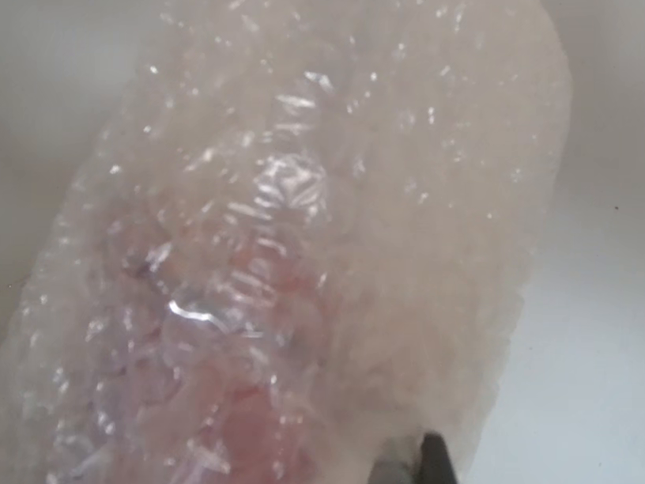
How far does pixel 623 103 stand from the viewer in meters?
0.188

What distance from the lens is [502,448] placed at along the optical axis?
196 mm

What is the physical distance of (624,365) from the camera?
195 millimetres

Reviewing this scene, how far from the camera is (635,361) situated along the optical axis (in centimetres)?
19.5

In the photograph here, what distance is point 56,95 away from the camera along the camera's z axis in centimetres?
18.5

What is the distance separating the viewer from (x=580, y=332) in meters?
0.194

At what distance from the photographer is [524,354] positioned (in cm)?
19.4
